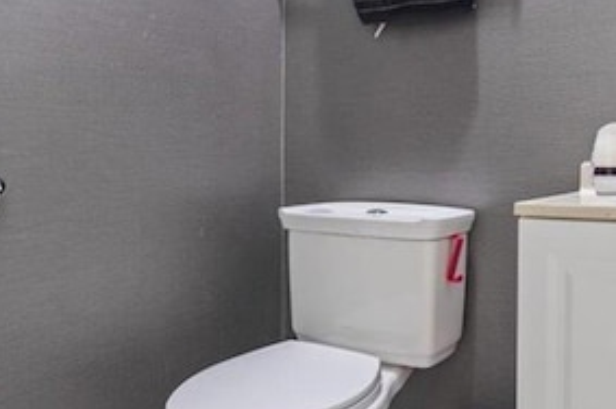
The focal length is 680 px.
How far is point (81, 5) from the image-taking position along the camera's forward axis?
1492mm

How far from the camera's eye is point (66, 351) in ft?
5.01

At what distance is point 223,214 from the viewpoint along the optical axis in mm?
1854

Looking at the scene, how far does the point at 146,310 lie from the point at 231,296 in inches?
10.9

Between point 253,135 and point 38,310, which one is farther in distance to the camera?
point 253,135

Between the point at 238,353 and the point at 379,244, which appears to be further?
the point at 238,353

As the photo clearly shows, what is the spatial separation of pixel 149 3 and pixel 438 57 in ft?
2.37

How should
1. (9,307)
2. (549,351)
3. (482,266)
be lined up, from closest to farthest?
1. (549,351)
2. (9,307)
3. (482,266)

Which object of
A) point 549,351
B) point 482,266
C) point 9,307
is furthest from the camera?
point 482,266

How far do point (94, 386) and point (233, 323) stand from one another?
42cm

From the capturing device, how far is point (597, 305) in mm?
1101

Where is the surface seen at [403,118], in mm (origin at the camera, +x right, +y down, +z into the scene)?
(260, -232, 1788)

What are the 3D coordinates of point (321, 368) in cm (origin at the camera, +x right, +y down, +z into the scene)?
(3, 34, 148)

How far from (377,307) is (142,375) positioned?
0.57 metres

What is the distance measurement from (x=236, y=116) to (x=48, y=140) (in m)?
0.54

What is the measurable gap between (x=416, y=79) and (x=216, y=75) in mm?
526

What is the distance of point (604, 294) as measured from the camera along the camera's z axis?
1.09 meters

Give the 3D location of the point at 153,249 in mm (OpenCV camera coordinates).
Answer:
(-356, 100, 1684)

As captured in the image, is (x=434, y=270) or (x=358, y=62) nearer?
(x=434, y=270)

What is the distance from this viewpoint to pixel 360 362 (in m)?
1.51

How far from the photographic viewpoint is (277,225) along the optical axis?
2.03 metres

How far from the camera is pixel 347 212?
66.7 inches

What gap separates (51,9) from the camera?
56.7 inches
